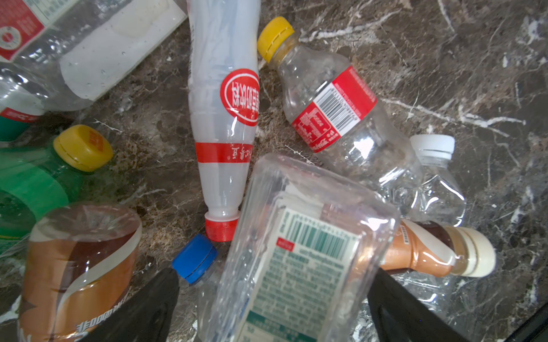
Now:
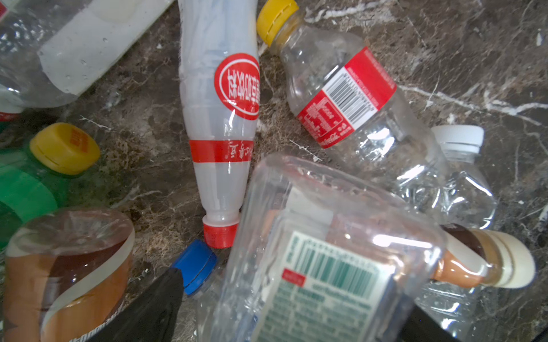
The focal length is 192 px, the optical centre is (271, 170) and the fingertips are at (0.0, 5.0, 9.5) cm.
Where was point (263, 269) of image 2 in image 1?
[262, 239]
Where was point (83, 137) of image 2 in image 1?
[99, 138]
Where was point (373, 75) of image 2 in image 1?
[357, 90]
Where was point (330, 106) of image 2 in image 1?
[320, 115]
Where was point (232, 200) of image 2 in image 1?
[233, 198]
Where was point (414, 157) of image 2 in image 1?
[392, 160]
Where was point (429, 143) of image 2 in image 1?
[405, 149]
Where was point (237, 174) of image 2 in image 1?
[238, 174]
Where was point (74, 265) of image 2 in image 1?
[89, 252]
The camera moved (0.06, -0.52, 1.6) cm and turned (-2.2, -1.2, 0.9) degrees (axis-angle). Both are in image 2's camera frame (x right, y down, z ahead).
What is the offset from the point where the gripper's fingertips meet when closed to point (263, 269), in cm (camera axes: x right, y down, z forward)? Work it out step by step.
Same point in image 1: (262, 239)
Lens distortion: small
With the camera's turn undone = (262, 239) rotated by (2.2, 1.2, -0.9) degrees = (267, 231)
Parallax in y = 231 − 269 = -38 px
Pixels from centre = 231 − 170 = 61 px
Depth = (focal length × move down − pixels from centre × move ahead) ÷ parallax = (192 × (-0.52) − 61 × 1.6) ÷ (-38) = (-99.84 − 97.6) ÷ (-38) = -197.44 ÷ (-38) = 5.2 cm
Right of the camera ≈ -0.2 cm
Down from the camera ≈ 2.5 cm
Offset = (right, down, depth) − fingertips = (-0.2, 2.5, 5.2) − (0.0, 5.0, 9.5) = (-0.2, -2.5, -4.3) cm
Would closing now pinch that exact spot? no
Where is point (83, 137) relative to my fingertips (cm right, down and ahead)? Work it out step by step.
Same point in image 1: (99, 138)
Lens distortion: small
With the camera's turn undone = (99, 138) rotated by (2.2, 1.2, -0.9) degrees = (104, 134)
Parallax in x = 104 − 83 = 21 px
Pixels from centre = 104 − 271 = -167 px
Depth = (focal length × move right − pixels from centre × move ahead) ÷ parallax = (192 × 0.06 − (-167) × 1.6) ÷ 21 = (11.52 − (-267.2)) ÷ 21 = 278.72 ÷ 21 = 13.3 cm
Right of the camera = (x − centre x) × depth ÷ focal length = (83 − 271) × 13.3 ÷ 192 = -13.0 cm
Down from the camera = (y − centre y) × depth ÷ focal length = (137 − 170) × 13.3 ÷ 192 = -2.3 cm
Offset = (right, down, depth) − fingertips = (-13.0, -2.3, 13.3) − (0.0, 5.0, 9.5) = (-13.0, -7.3, 3.8) cm
Would closing now pinch that exact spot? no
